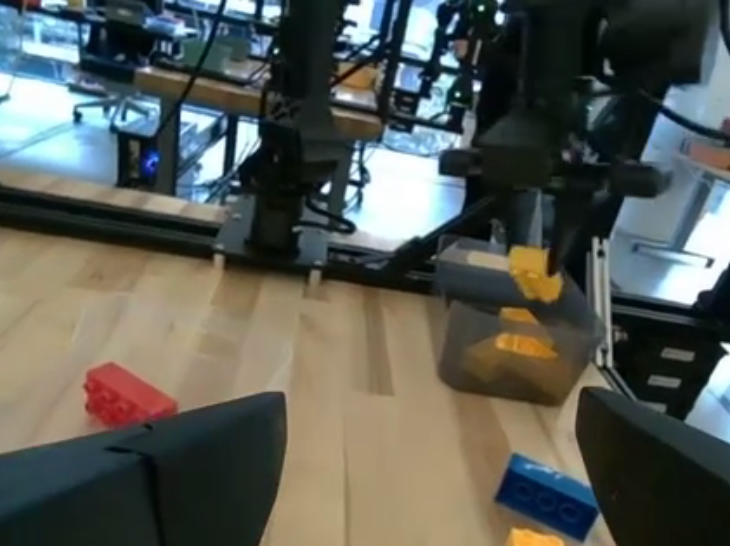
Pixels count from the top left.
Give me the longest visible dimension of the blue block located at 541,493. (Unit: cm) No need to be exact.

6

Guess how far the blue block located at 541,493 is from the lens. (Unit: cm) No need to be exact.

37

